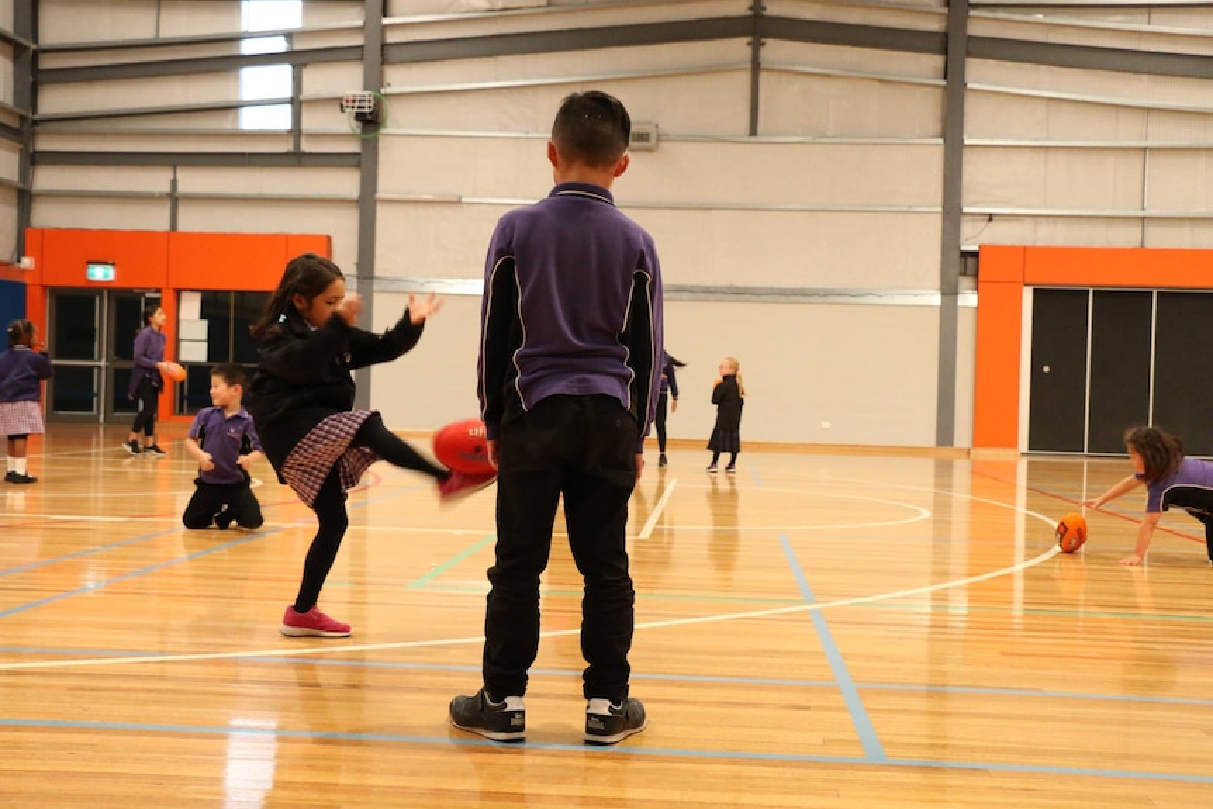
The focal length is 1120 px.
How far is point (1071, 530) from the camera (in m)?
6.852
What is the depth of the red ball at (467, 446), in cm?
402.3
